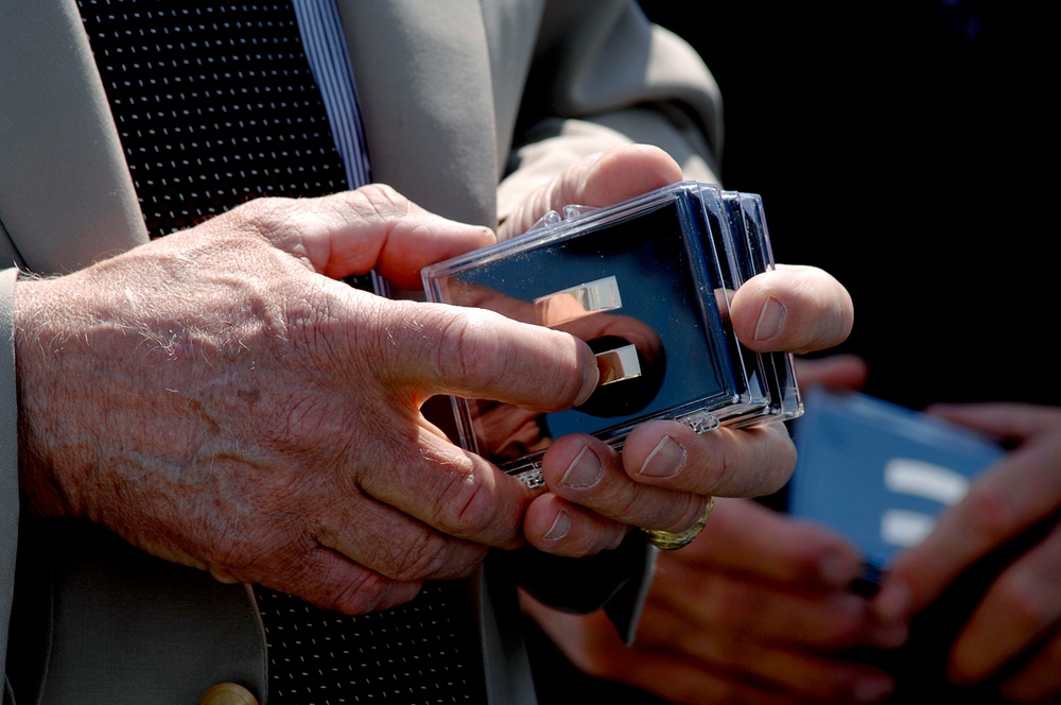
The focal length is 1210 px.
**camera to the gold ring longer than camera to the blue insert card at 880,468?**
no

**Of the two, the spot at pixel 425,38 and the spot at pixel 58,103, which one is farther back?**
spot at pixel 425,38

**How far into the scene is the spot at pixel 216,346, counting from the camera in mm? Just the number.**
255

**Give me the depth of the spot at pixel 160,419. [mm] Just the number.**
254

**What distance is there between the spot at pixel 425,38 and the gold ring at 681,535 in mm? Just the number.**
147

